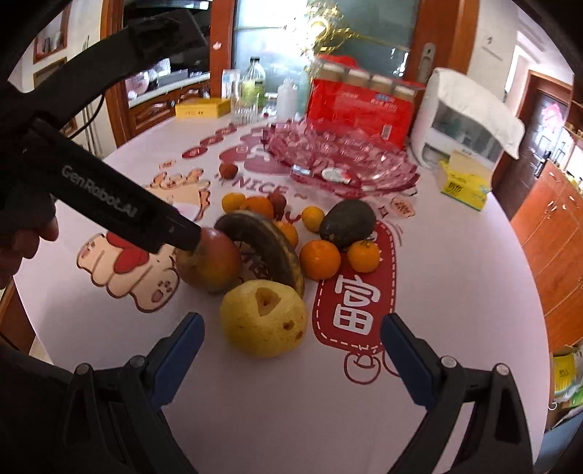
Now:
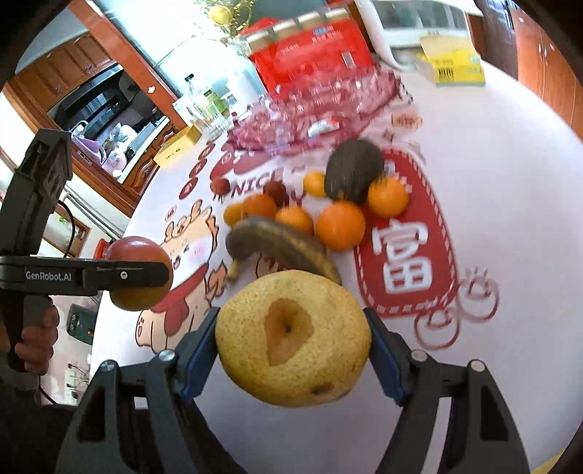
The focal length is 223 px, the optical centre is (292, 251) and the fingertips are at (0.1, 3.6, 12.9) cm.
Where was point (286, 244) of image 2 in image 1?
[280, 249]
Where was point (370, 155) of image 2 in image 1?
[368, 219]
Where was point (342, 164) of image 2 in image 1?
[343, 215]
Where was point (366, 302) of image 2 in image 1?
[313, 325]
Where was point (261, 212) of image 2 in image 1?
[263, 214]
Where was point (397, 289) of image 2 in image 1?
[341, 326]
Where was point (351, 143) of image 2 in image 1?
[356, 203]
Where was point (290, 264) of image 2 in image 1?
[272, 264]
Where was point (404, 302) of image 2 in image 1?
[343, 338]
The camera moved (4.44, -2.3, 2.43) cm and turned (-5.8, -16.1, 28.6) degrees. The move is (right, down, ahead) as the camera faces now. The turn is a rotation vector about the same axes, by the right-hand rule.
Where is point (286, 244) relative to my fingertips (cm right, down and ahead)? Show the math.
Same point in image 1: (280, 249)
Lens distortion: small
Without the rotation = (280, 249) rotated by (5.8, 16.1, -28.6) degrees = (336, 217)
Shift in x = 336 − 286 = 50 px
Pixels from centre = 336 − 292 = 44 px
Depth = (focal length × move right − pixels from centre × move ahead) ÷ shift = (223 × 4.44 − 44 × 2.43) ÷ 50 = (990.12 − 106.92) ÷ 50 = 883.2 ÷ 50 = 17.7 cm
Right of the camera = (x − centre x) × depth ÷ focal length = (286 − 292) × 17.7 ÷ 223 = -0.5 cm
Down from the camera = (y − centre y) × depth ÷ focal length = (244 − 251) × 17.7 ÷ 223 = -0.6 cm
From the fingertips = (right, down, depth) − fingertips = (-0.5, -0.6, 17.7) − (0.1, 3.6, 12.9) = (-0.6, -4.2, 4.8) cm
If I closed now, would that point be between the fingertips? no
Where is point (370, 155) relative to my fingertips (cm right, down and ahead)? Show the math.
Same point in image 1: (368, 219)
Lens distortion: too large to triangulate
Estimated depth ≈ 19.2 cm
Right of the camera ≈ 7.6 cm
Down from the camera ≈ -9.3 cm
From the fingertips = (right, down, depth) − fingertips = (7.6, -9.3, 19.2) − (0.1, 3.6, 12.9) = (7.5, -12.9, 6.3) cm
If I closed now, would that point be between the fingertips? no
